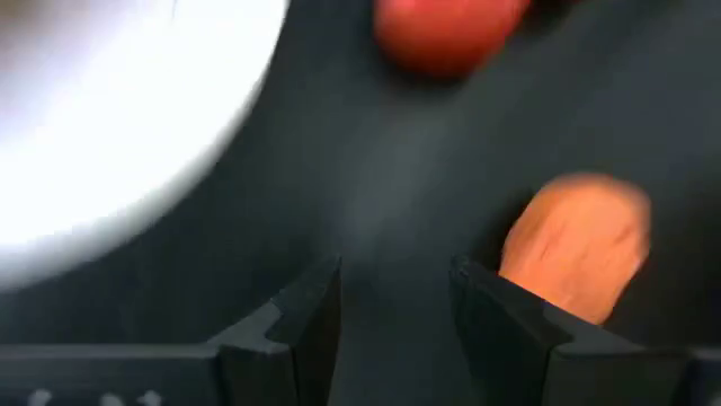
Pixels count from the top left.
Q: If the camera panned left, would the white plate at pixel <131, 73>'s distance from the centre of the view grow?
A: No.
Q: Measuring the orange-yellow wrinkled toy fruit at pixel <577, 241>'s sideways offset from the gripper along the camera's left-to-right axis, is it positive or negative?
A: Positive.
